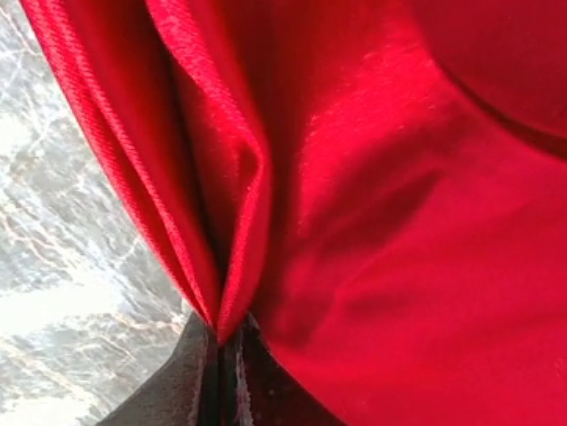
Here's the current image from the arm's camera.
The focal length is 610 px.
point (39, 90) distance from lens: 5.1in
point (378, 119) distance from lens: 4.6in
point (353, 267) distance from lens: 5.2in
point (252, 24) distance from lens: 4.3in
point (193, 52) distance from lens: 4.2in
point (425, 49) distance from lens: 4.3in
